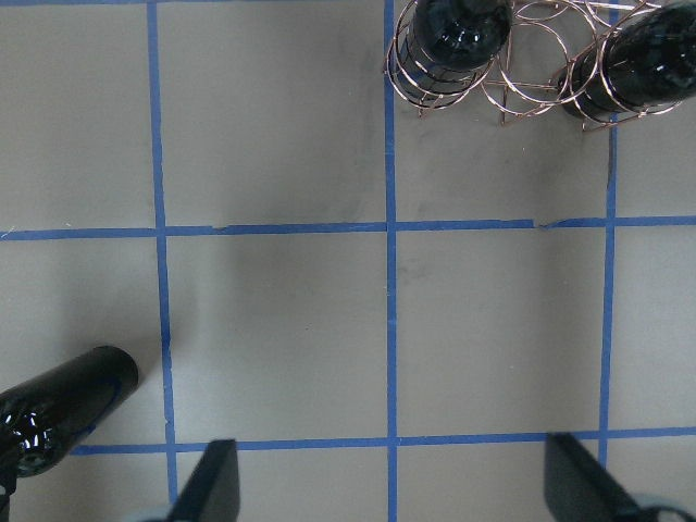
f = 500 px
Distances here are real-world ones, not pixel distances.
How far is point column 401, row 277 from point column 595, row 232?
approx. 215 mm

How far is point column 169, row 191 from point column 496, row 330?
approx. 381 mm

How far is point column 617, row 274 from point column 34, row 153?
approx. 634 mm

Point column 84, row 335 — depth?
approx. 540 mm

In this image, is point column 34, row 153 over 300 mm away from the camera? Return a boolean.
true

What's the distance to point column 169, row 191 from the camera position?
approx. 528 mm

